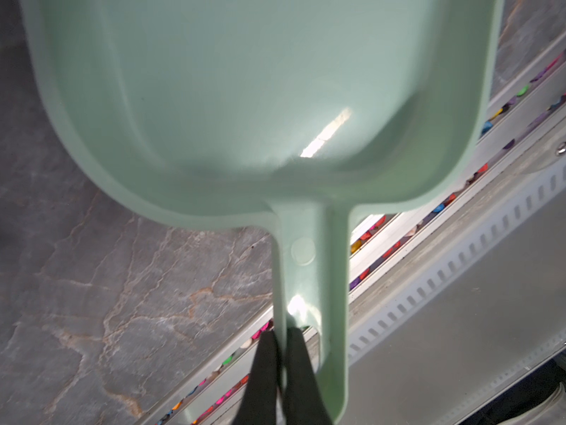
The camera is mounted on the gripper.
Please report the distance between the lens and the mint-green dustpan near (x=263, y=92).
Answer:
Somewhere near 9.2 cm.
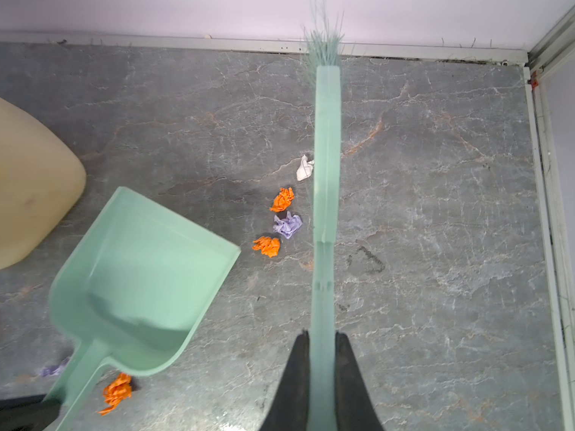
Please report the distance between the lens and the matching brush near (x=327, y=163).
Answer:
Somewhere near 9.4 cm.
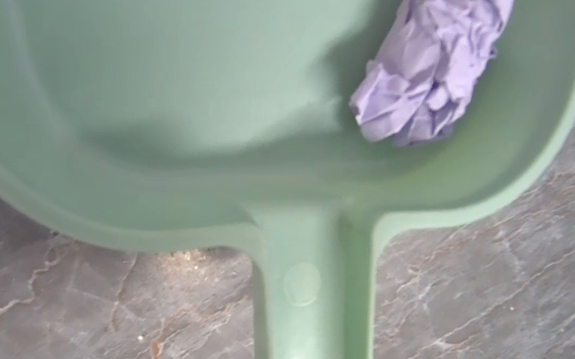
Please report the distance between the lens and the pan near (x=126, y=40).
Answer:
Somewhere near 9.1 cm.
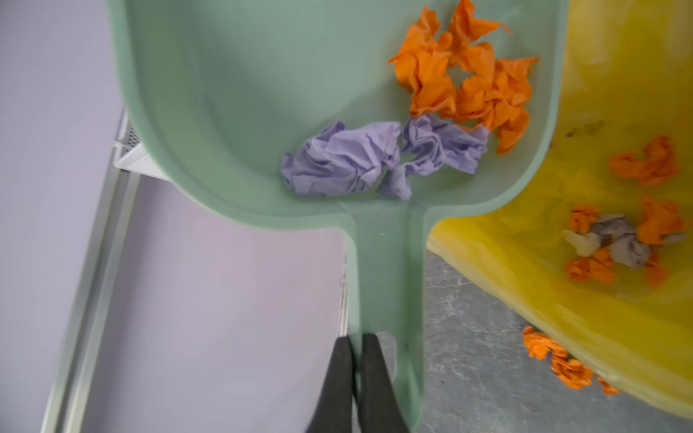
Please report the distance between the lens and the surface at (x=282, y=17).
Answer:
Somewhere near 9.6 cm.
